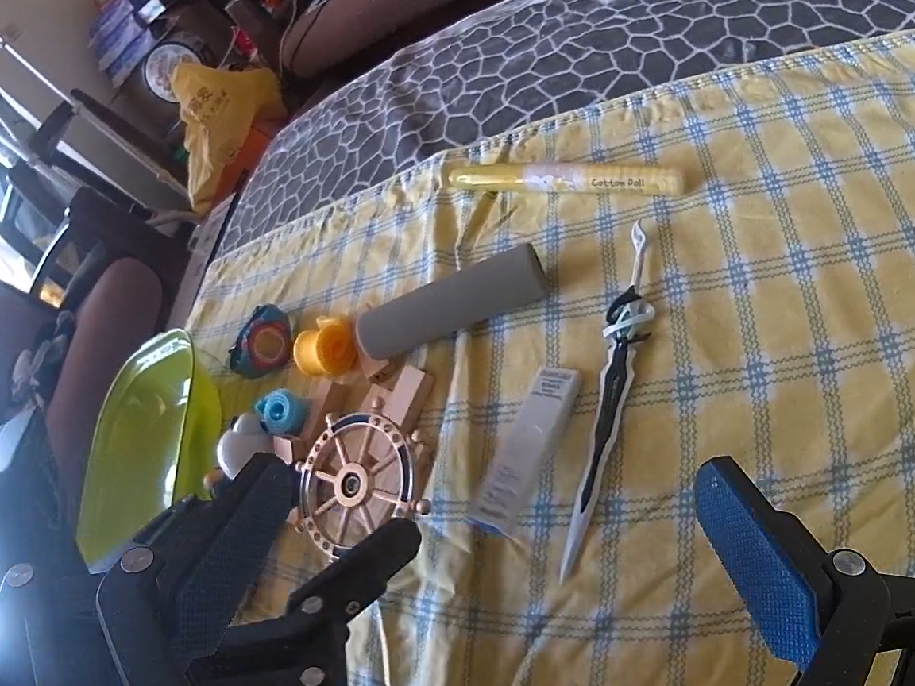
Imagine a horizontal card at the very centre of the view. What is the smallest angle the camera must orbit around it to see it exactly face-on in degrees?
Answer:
approx. 42°
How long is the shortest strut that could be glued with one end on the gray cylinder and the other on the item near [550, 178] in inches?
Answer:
approx. 1.9in
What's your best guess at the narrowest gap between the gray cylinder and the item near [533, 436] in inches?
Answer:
approx. 1.3in
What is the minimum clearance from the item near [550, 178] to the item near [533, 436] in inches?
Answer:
approx. 3.7in
